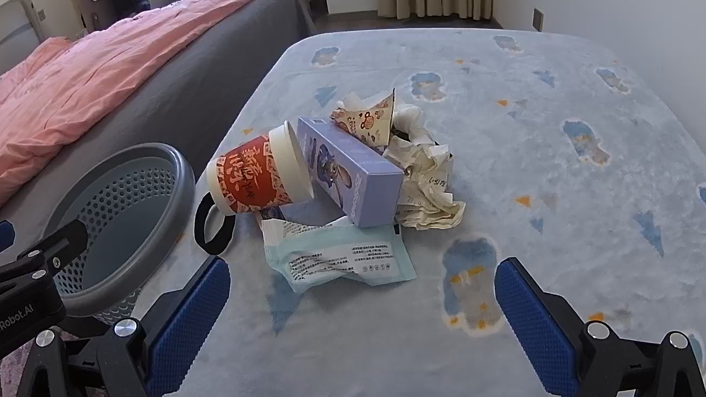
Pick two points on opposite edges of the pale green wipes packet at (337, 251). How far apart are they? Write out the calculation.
True size ≈ 4.4 cm
Edge pixels: (336, 219), (338, 278)
Apparent size = √((338 − 336)² + (278 − 219)²) = 59 px
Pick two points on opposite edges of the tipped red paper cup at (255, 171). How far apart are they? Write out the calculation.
True size ≈ 5.9 cm
Edge pixels: (244, 142), (269, 208)
Apparent size = √((269 − 244)² + (208 − 142)²) = 71 px
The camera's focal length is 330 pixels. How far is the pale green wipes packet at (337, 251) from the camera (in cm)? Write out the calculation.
Distance = focal length × true size / apparent size = 330 × 4.4 / 59 = 24.6 cm
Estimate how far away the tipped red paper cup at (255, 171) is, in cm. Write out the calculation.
Distance = focal length × true size / apparent size = 330 × 5.9 / 71 = 27.4 cm
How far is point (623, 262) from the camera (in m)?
0.217
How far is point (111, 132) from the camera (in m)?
0.456
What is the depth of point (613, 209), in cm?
26.0
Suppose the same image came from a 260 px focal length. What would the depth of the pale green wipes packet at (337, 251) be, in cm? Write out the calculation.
Distance = focal length × true size / apparent size = 260 × 4.4 / 59 = 19.4 cm
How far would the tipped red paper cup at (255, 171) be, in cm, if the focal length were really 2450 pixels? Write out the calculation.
Distance = focal length × true size / apparent size = 2450 × 5.9 / 71 = 203.6 cm
